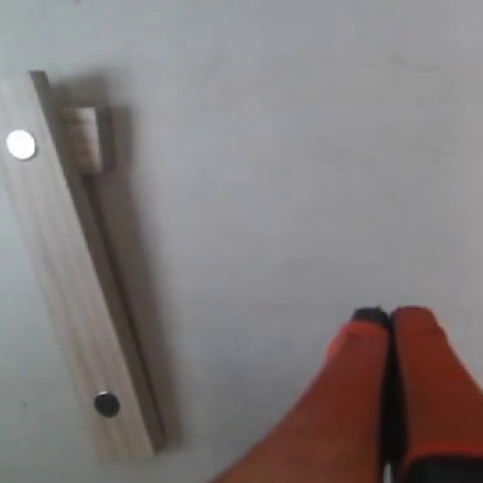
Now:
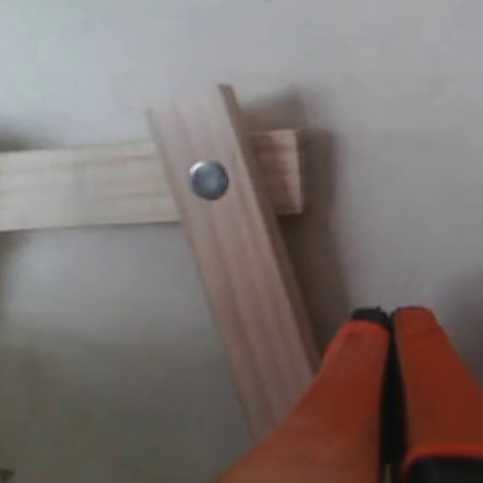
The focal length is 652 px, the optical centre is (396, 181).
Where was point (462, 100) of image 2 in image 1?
[226, 79]
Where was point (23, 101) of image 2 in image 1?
out of view
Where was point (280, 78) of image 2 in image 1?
[87, 65]
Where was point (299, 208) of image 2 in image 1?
[99, 169]
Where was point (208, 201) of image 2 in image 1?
[22, 161]
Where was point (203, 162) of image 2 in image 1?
[18, 131]
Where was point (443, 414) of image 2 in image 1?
on the gripper
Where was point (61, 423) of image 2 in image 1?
out of view
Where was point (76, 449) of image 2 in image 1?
out of view
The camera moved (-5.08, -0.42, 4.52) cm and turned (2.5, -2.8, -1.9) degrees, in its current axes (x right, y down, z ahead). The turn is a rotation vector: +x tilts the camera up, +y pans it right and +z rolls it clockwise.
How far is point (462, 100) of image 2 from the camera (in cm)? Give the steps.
Same point in image 1: (226, 79)
Lens distortion: small
Corrected for the turn = (226, 79) rotated by (-2.5, 2.8, 1.9) degrees = (263, 104)
Parallax in x = 263 - 462 = -199 px
Pixels from centre = 263 - 396 = -133 px
Depth = (focal length × move right - pixels from centre × move ahead) / parallax = (652 × (-5.08) - (-133) × 4.52) / (-199) = (-3312.16 - (-601.16)) / (-199) = -2711 / (-199) = 13.6 cm
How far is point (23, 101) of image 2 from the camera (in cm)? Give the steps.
Same point in image 1: out of view, so can't triangulate
Estimated depth ≈ 15.7 cm
